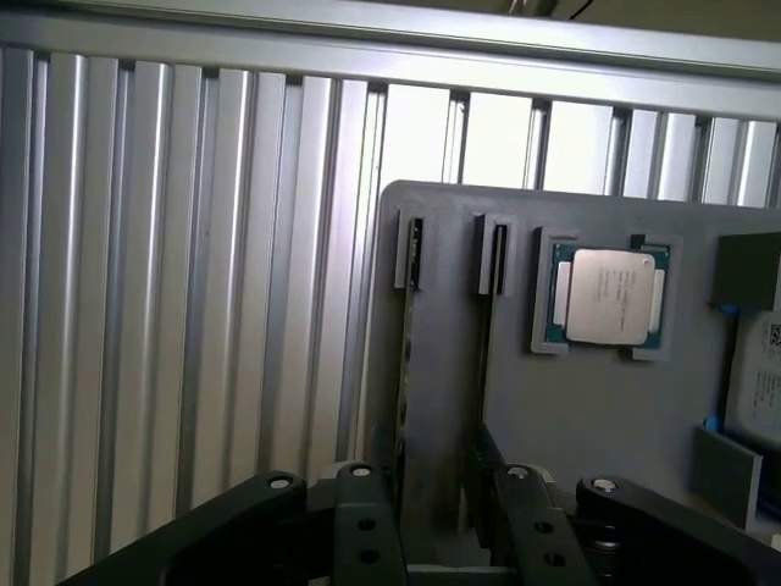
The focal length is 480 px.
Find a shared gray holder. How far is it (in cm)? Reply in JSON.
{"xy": [581, 412], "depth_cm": 23.1}
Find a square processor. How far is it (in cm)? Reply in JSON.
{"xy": [605, 292], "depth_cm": 21.4}
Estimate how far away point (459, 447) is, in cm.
23.1
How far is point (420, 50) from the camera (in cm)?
23.7
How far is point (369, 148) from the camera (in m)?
0.23
